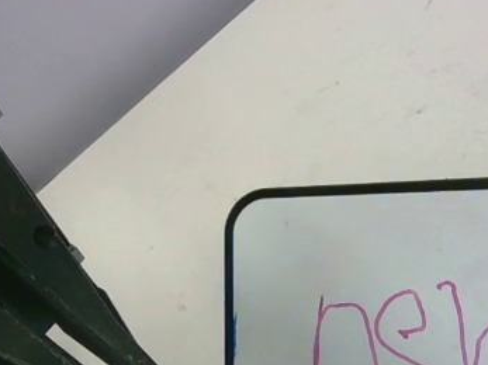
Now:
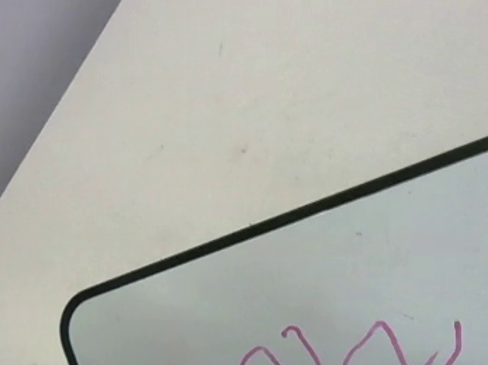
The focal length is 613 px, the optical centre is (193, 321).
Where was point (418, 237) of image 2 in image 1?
out of view
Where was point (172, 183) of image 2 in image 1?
[337, 120]
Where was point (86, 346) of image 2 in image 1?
[247, 240]
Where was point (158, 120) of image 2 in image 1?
[342, 54]
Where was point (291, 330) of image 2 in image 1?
[447, 285]
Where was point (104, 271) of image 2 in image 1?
[245, 183]
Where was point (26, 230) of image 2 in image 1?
[178, 122]
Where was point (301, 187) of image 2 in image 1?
[466, 163]
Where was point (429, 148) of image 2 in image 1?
out of view
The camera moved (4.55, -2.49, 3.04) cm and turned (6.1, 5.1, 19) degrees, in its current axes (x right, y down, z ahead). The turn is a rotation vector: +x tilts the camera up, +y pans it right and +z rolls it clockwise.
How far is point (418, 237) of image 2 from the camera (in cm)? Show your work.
Match in image 1: out of view, so can't triangulate
Estimated depth ~ 25.0 cm
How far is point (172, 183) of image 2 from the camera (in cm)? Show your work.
Match in image 1: (337, 120)
Lens distortion: small
With the camera's turn undone = (337, 120) rotated by (-6.1, -5.1, -19) degrees = (219, 166)
Shift in x = 219 - 172 = 47 px
Pixels from centre = 219 - 193 = 26 px
Depth = (focal length * move right - pixels from centre * move ahead) / shift = (613 * 4.55 - 26 * 3.04) / 47 = (2789.15 - 79.04) / 47 = 2710.11 / 47 = 57.7 cm
